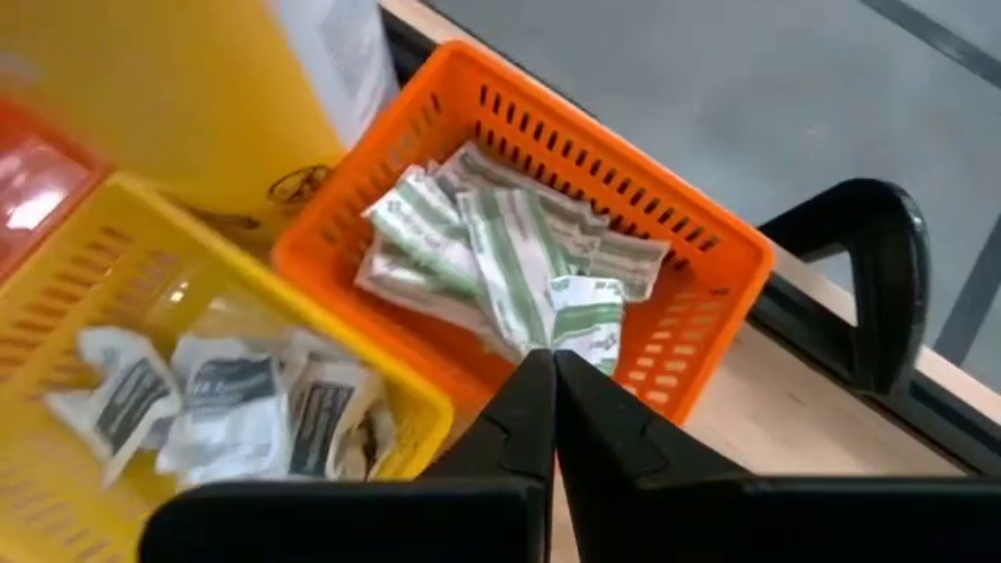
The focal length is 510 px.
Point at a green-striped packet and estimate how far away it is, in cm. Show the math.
Position in the image: (588, 304)
Opposite edges: (554, 325), (620, 325)
Apparent size = 620 - 554 = 66 px
Actual size ≈ 2.7 cm
Distance = focal length * actual size / apparent size = 510 * 2.7 / 66 = 20.9 cm
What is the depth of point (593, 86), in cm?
121.1
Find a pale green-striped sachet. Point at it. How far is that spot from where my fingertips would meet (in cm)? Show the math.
Where the fingertips would meet: pixel (559, 367), depth ≈ 10.9 cm
Pale green-striped sachet: pixel (516, 249), depth ≈ 21.0 cm
Ahead = object depth - fingertip depth = 21.0 - 10.9 = 10.1 cm
Right of the fingertips ≈ -0.8 cm
Down from the fingertips ≈ -3.2 cm
Straight-line distance = sqrt(ahead^2 + right^2 + down^2) = sqrt(10.1^2 + (-0.8)^2 + (-3.2)^2) = 10.6 cm
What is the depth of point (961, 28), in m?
1.36
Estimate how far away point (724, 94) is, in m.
1.25
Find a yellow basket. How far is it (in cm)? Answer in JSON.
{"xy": [133, 268], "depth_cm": 20.3}
